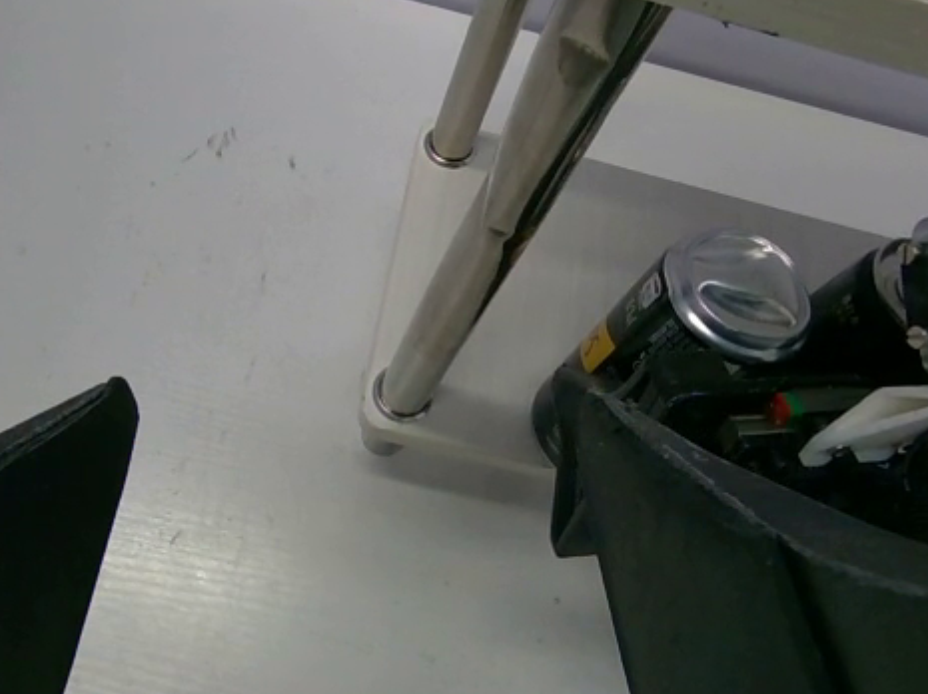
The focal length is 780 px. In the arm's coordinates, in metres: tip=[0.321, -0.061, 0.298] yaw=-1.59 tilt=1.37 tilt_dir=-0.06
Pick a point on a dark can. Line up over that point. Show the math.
Dark can: at (727, 294)
Where the gripper would land: (269, 605)
Error right in the picture ≈ 0.138 m
Error up in the picture ≈ 0.078 m
Picture right, in the arm's axes = (cos(yaw), sin(yaw)) = (cos(-1.59), sin(-1.59)) = (-0.019, -1.000)
Picture up, in the arm's axes = (-sin(yaw), cos(yaw)) = (1.000, -0.019)
Move = error right × picture right + error up × picture up = 0.138 × (-0.019, -1.000) + 0.078 × (1.000, -0.019) = (0.075, -0.139) m
New position = tip + move = (0.321, -0.061) + (0.075, -0.139) = (0.396, -0.200) m
Length of the move = √(0.075² + (-0.139)²) = 0.158 m
Already lined up (within 0.02 m)? 0.158 ≥ 0.02, so no
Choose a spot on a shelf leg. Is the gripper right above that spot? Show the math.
Shelf leg: at (597, 34)
Where the gripper would land: (269, 605)
Error right in the picture ≈ 0.046 m
Error up in the picture ≈ 0.076 m
Picture right, in the arm's axes = (cos(yaw), sin(yaw)) = (cos(-1.59), sin(-1.59)) = (-0.019, -1.000)
Picture up, in the arm's axes = (-sin(yaw), cos(yaw)) = (1.000, -0.019)
Move = error right × picture right + error up × picture up = 0.046 × (-0.019, -1.000) + 0.076 × (1.000, -0.019) = (0.075, -0.047) m
New position = tip + move = (0.321, -0.061) + (0.075, -0.047) = (0.396, -0.108) m
Length of the move = √(0.075² + (-0.047)²) = 0.089 m
Lined up (within 0.02 m)? 0.089 ≥ 0.02, so no
